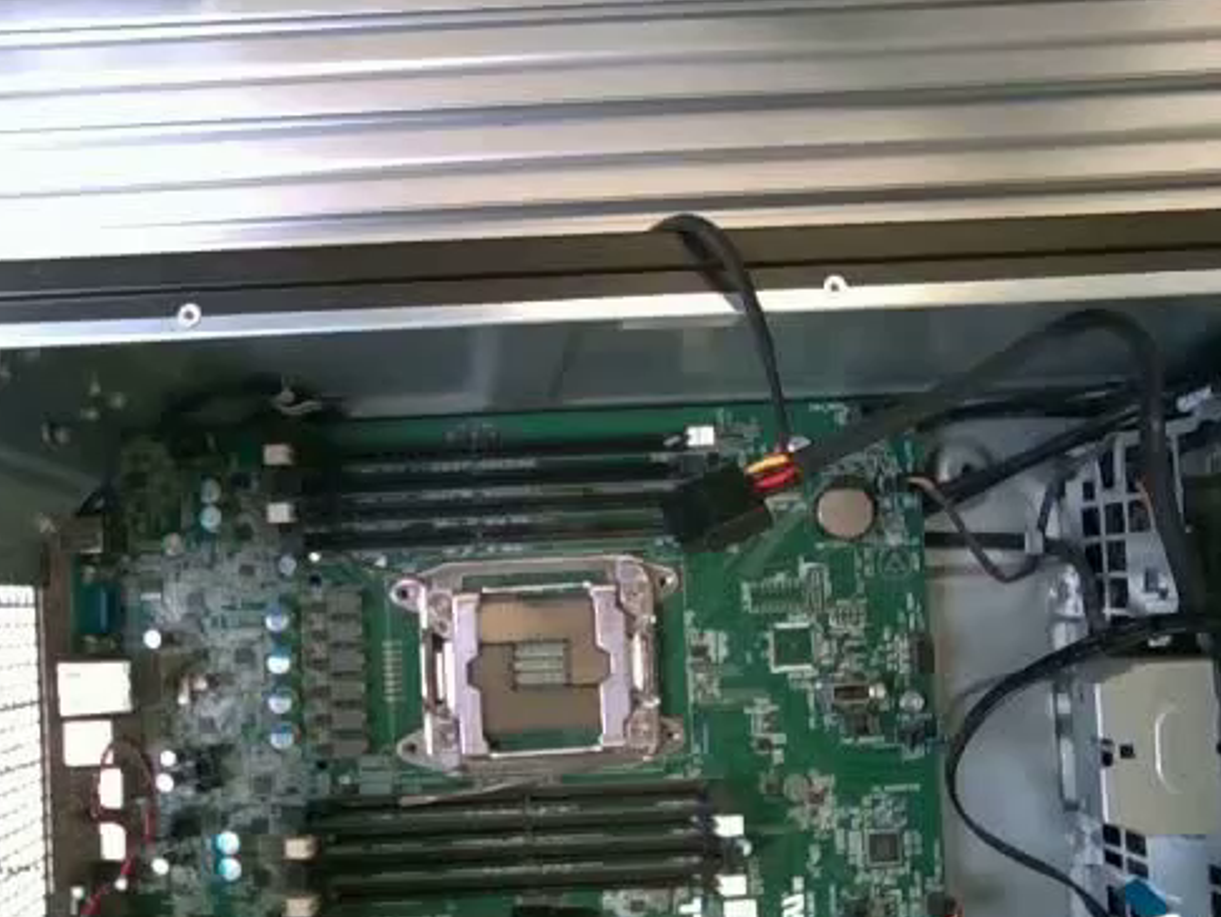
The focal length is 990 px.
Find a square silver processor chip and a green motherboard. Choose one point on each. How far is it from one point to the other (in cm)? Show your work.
Square silver processor chip: pixel (541, 679), depth ~ 35.7 cm
Green motherboard: pixel (445, 692), depth ~ 35.6 cm
Difference across the image ~ 3.5 cm
Depth difference = 35.7 - 35.6 = 0.1 cm
Total distance = sqrt(difference across the image**2 + depth difference**2) = sqrt(3.5**2 + 0.1**2) = 3.5 cm
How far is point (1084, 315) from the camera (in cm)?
22.4
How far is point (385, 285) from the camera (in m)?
0.211
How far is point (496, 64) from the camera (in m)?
0.381
